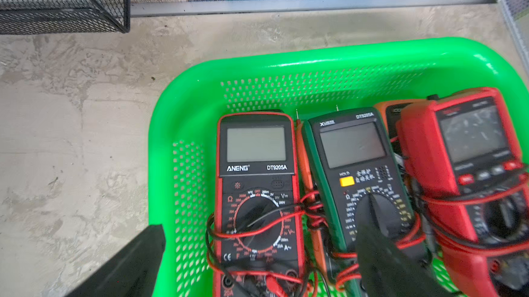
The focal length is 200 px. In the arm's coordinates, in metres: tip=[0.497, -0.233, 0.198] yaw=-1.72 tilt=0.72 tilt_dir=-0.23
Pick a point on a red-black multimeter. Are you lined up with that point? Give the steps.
Red-black multimeter: pixel (256, 179)
Spot straight below the gripper: (253, 204)
Error right in the picture ≈ 0.002 m
Error up in the picture ≈ 0.022 m
Picture right, in the arm's axes = (cos(yaw), sin(yaw)) = (cos(-1.72), sin(-1.72)) = (-0.149, -0.989)
Picture up, in the arm's axes = (-sin(yaw), cos(yaw)) = (0.989, -0.149)
Move = error right * picture right + error up * picture up = 0.002 * (-0.149, -0.989) + 0.022 * (0.989, -0.149) = (0.021, -0.005) m
Goal = tip + move = (0.497, -0.233) + (0.021, -0.005) = (0.518, -0.238) m
Distance to move = sqrt(0.021^2 + (-0.005)^2) = 0.022 m
Lined up (within 0.02 m)? 0.022 >= 0.02, so no
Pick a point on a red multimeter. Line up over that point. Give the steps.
Red multimeter: pixel (470, 148)
Spot straight below the gripper: (253, 204)
Error right in the picture ≈ 0.179 m
Error up in the picture ≈ 0.044 m
Picture right, in the arm's axes = (cos(yaw), sin(yaw)) = (cos(-1.72), sin(-1.72)) = (-0.149, -0.989)
Picture up, in the arm's axes = (-sin(yaw), cos(yaw)) = (0.989, -0.149)
Move = error right * picture right + error up * picture up = 0.179 * (-0.149, -0.989) + 0.044 * (0.989, -0.149) = (0.017, -0.184) m
Goal = tip + move = (0.497, -0.233) + (0.017, -0.184) = (0.514, -0.417) m
Distance to move = sqrt(0.017^2 + (-0.184)^2) = 0.185 m
Lined up before the move (within 0.02 m)? 0.185 >= 0.02, so no
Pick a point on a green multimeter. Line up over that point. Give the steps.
Green multimeter: pixel (354, 164)
Spot straight below the gripper: (253, 204)
Error right in the picture ≈ 0.096 m
Error up in the picture ≈ 0.035 m
Picture right, in the arm's axes = (cos(yaw), sin(yaw)) = (cos(-1.72), sin(-1.72)) = (-0.149, -0.989)
Picture up, in the arm's axes = (-sin(yaw), cos(yaw)) = (0.989, -0.149)
Move = error right * picture right + error up * picture up = 0.096 * (-0.149, -0.989) + 0.035 * (0.989, -0.149) = (0.020, -0.100) m
Goal = tip + move = (0.497, -0.233) + (0.020, -0.100) = (0.517, -0.333) m
Distance to move = sqrt(0.020^2 + (-0.100)^2) = 0.102 m
Lined up before the move (within 0.02 m)? 0.102 >= 0.02, so no
